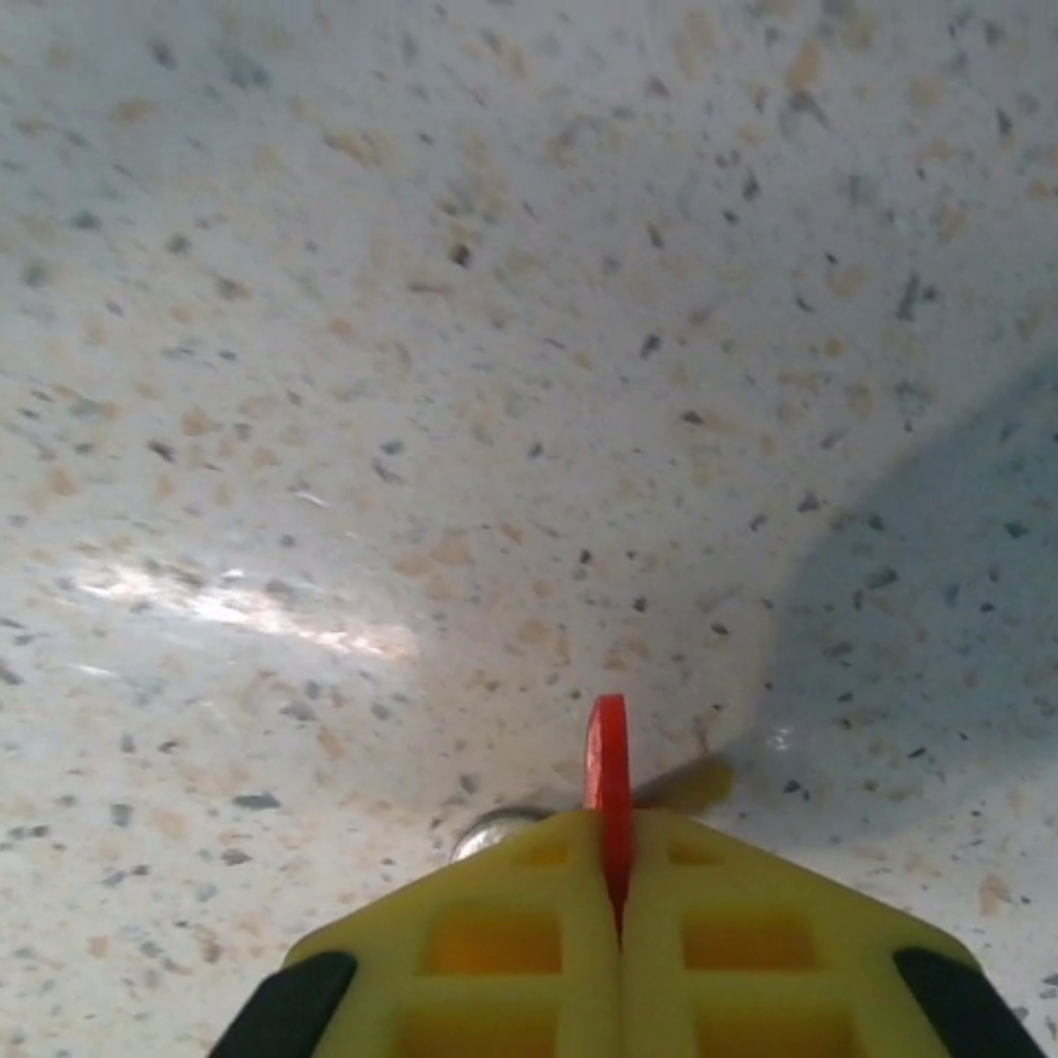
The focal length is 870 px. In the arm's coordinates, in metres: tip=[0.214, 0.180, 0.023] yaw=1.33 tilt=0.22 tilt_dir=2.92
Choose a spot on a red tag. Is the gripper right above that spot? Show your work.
Red tag: at (607, 772)
Spot straight below the gripper: (622, 789)
Offset right in the image: about -0.001 m
Offset up in the image: about 0.009 m
Image right, in the arm's axes = (cos(yaw), sin(yaw)) = (cos(1.33), sin(1.33)) = (0.238, 0.971)
Image up, in the arm's axes = (-sin(yaw), cos(yaw)) = (-0.971, 0.238)
Move = offset right * image right + offset up * image up = -0.001 * (0.238, 0.971) + 0.009 * (-0.971, 0.238) = (-0.009, 0.001) m
Target = tip + move = (0.214, 0.180) + (-0.009, 0.001) = (0.205, 0.181) m
Length of the move = sqrt((-0.009)^2 + 0.001^2) = 0.009 m
Lined up (within 0.02 m)? 0.009 < 0.02, so yes
